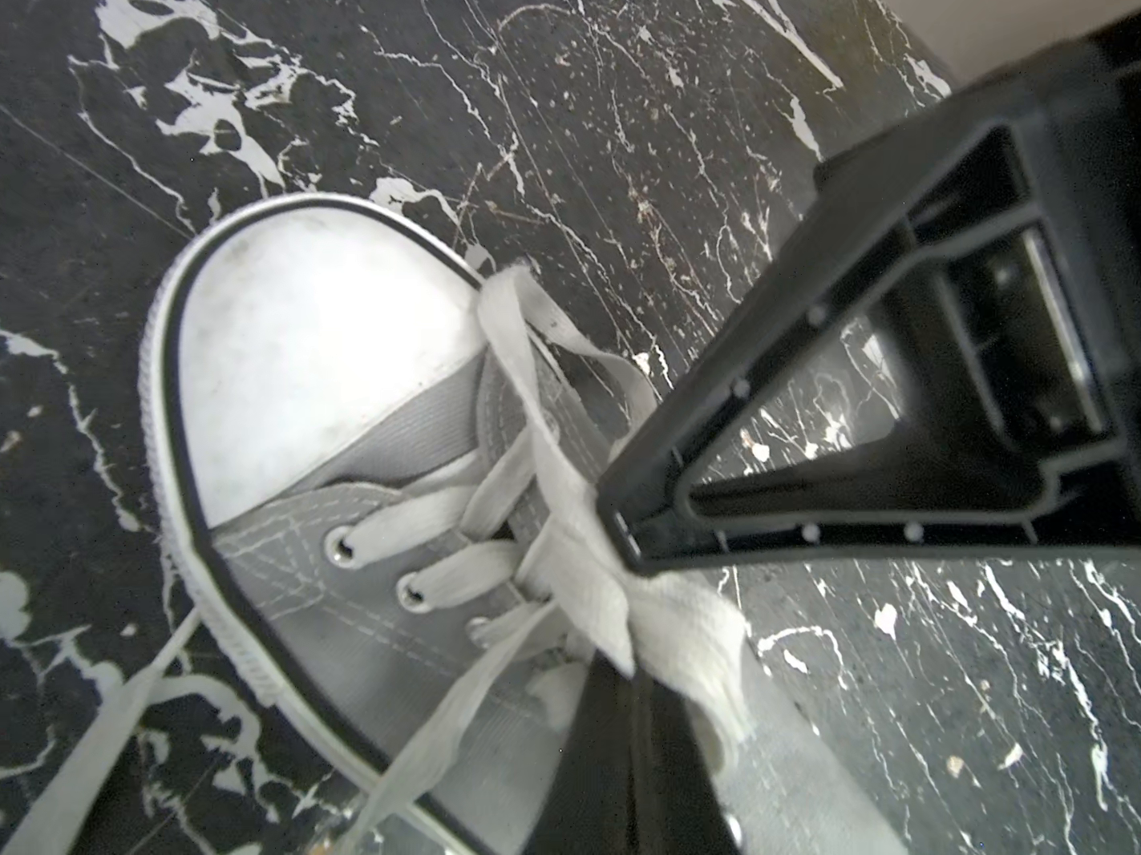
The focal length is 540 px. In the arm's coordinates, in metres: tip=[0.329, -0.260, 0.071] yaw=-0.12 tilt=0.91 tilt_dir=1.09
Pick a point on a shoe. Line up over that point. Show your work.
Shoe: at (376, 442)
Where the gripper would land: (544, 636)
Error right in the image ≈ -0.047 m
Error up in the image ≈ 0.038 m
Image right, in the arm's axes = (cos(yaw), sin(yaw)) = (cos(-0.12), sin(-0.12)) = (0.993, -0.120)
Image up, in the arm's axes = (-sin(yaw), cos(yaw)) = (0.120, 0.993)
Move = error right · image right + error up · image up = -0.047 · (0.993, -0.120) + 0.038 · (0.120, 0.993) = (-0.042, 0.043) m
New position = tip + move = (0.329, -0.260) + (-0.042, 0.043) = (0.287, -0.217) m
Distance to move = √((-0.042)² + 0.043²) = 0.060 m
Already lined up (within 0.02 m)? 0.060 ≥ 0.02, so no
